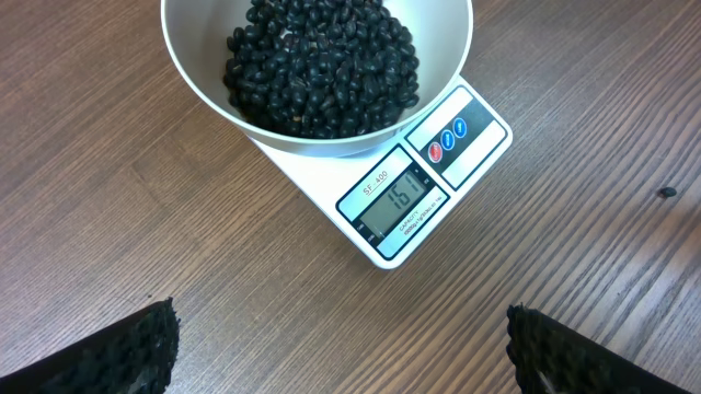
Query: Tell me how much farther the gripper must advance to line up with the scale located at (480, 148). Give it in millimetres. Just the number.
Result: 190
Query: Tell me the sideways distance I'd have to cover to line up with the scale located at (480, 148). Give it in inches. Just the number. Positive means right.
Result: 3.9
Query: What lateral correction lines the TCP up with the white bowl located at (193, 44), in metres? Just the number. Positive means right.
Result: -0.089
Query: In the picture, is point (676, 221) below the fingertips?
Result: no
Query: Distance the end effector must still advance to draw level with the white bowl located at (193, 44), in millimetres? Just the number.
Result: 148
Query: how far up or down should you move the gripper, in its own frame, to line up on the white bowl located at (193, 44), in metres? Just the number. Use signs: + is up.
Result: 0.063
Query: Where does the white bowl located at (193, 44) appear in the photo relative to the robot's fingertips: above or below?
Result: above
